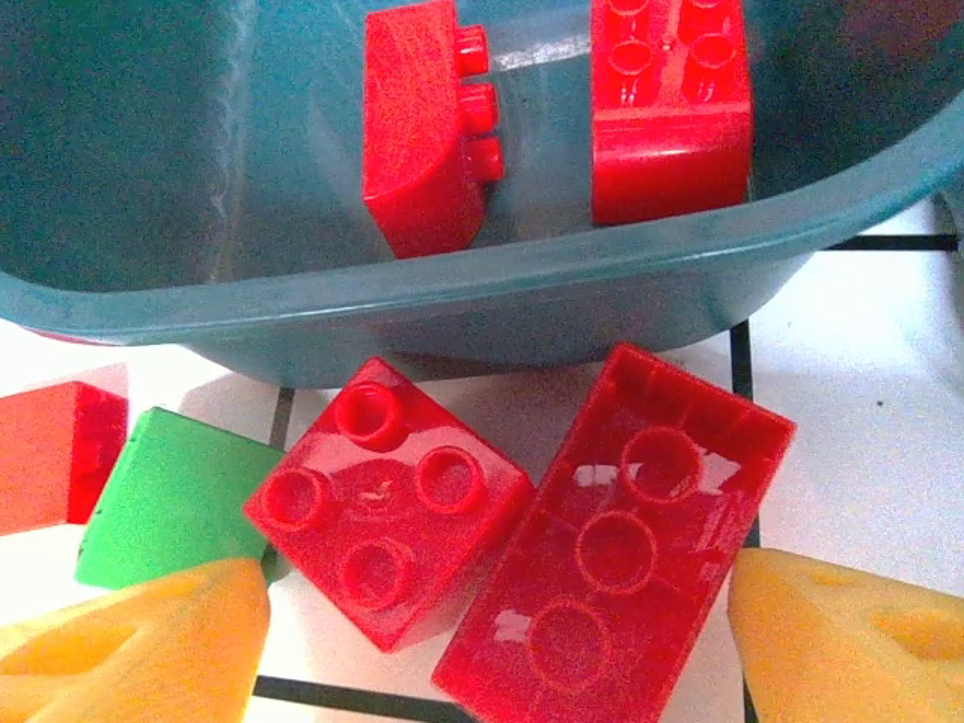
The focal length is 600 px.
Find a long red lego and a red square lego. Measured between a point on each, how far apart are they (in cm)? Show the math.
Long red lego: at (583, 624), depth ≈ 8.8 cm
Red square lego: at (389, 497), depth ≈ 8.6 cm
Difference in the image plane ≈ 3.4 cm
Depth difference = 8.8 − 8.6 = 0.2 cm
Distance = √(difference in the image plane² + depth difference²) = √(3.4² + 0.2²) = 3.4 cm
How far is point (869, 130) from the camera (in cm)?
9.5
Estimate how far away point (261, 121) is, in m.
0.160
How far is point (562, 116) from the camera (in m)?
0.146
